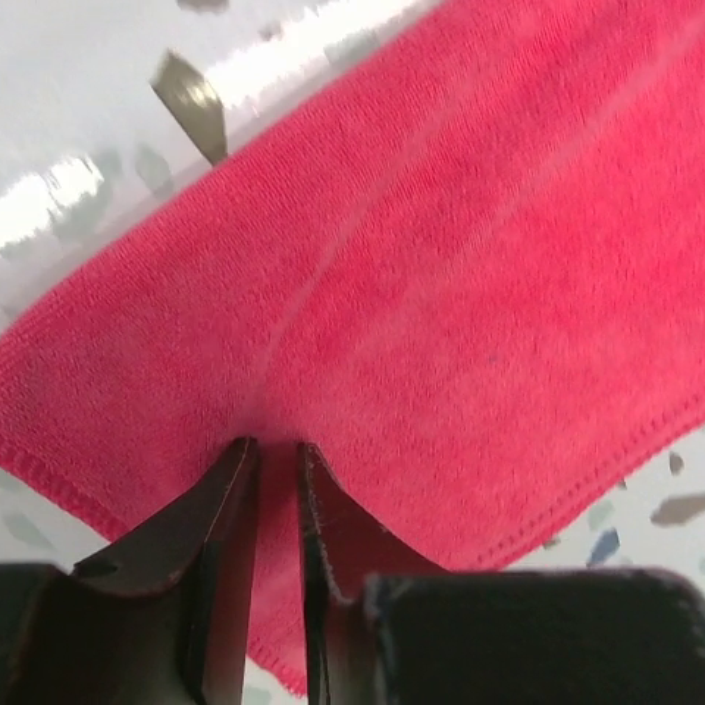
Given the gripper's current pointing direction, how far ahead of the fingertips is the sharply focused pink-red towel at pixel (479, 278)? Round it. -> Approximately 3 centimeters.
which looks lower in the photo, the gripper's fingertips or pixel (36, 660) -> Pixel (36, 660).
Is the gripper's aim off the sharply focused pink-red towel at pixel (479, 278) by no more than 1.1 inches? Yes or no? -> no
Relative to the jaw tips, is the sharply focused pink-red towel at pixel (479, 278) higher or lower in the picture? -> Higher.
